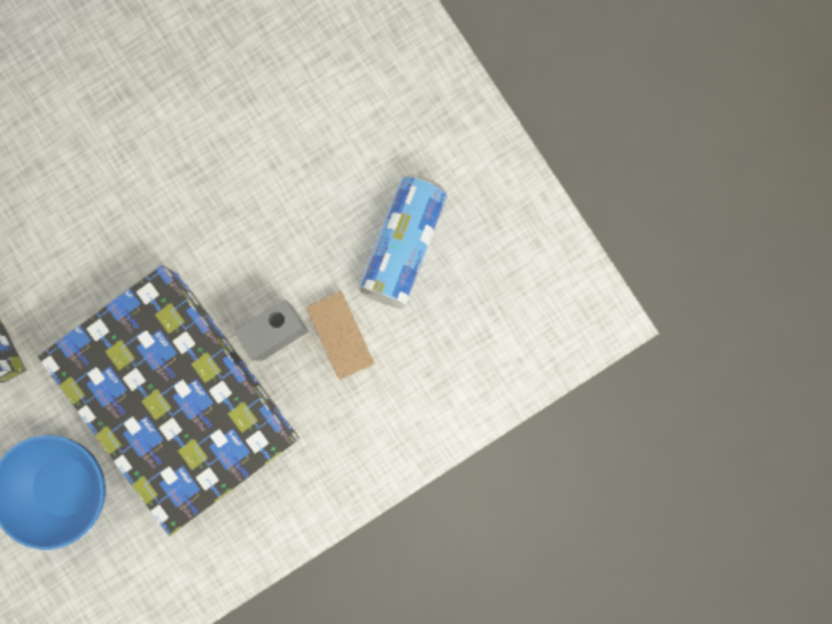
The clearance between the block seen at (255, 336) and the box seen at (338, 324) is 0.3 inches.
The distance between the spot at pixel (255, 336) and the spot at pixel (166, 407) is 4.5 inches.
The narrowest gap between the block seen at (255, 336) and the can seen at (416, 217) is 2.7 inches.
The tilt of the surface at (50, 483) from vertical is 90 degrees.
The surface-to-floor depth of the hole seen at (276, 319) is 0.7 inches.
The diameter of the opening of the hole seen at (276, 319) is 0.7 inches.
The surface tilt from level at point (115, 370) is 0 degrees.
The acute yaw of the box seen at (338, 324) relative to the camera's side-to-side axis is 65 degrees.
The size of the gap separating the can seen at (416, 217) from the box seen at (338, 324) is 0.7 inches.
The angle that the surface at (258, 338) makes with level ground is 0 degrees.
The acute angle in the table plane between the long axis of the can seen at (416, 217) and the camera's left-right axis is 69 degrees.
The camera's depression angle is 84 degrees.
